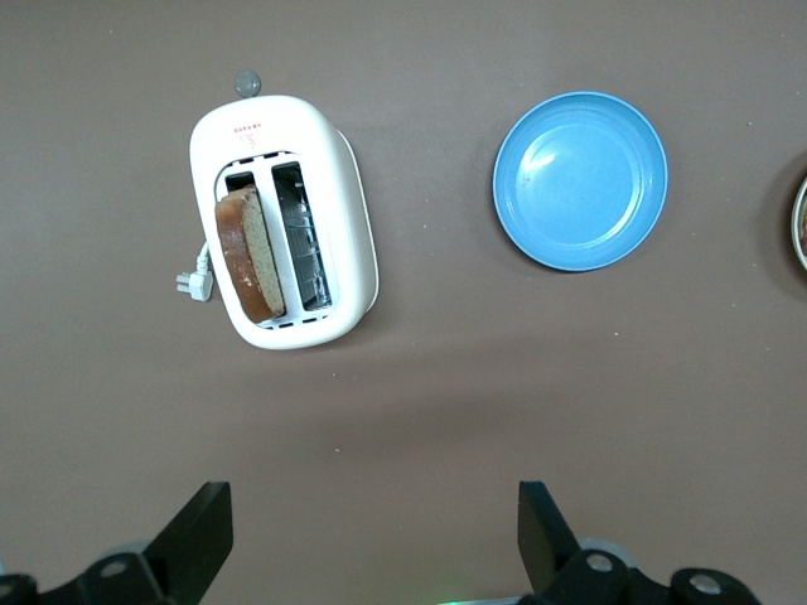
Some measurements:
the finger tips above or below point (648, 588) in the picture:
above
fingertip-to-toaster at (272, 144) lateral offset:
10 cm to the left
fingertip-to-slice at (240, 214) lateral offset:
12 cm to the left
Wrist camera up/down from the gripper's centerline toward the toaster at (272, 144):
up
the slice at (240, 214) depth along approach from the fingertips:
21 cm
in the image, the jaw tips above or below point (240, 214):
below
